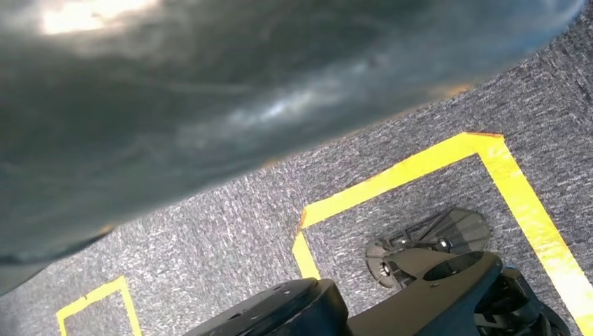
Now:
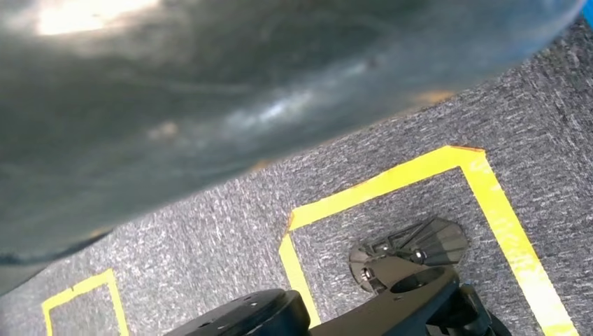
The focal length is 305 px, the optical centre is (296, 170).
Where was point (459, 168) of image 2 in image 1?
[476, 155]
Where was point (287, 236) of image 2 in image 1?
[300, 234]
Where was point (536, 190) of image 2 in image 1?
[560, 174]
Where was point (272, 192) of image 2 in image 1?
[283, 190]
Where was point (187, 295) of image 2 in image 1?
[200, 298]
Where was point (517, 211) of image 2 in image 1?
[541, 196]
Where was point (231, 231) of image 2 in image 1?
[243, 232]
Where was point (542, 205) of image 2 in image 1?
[568, 189]
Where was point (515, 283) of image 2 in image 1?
[543, 272]
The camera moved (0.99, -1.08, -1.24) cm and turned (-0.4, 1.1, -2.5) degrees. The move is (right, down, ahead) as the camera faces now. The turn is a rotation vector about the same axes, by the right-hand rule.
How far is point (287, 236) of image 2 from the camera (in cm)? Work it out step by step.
Same point in image 1: (300, 234)
Lens distortion: small
With the camera's turn undone = (300, 234) rotated by (0.4, -1.1, 2.5) degrees = (291, 232)
Shift in x = 291 - 287 = 4 px, too small to triangulate
Estimated depth: about 61.9 cm
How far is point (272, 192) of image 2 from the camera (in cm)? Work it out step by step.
Same point in image 1: (283, 190)
Lens distortion: small
With the camera's turn undone = (283, 190) rotated by (0.4, -1.1, 2.5) degrees = (276, 187)
Shift in y = 187 - 192 = -5 px, too small to triangulate
Estimated depth: about 63.5 cm
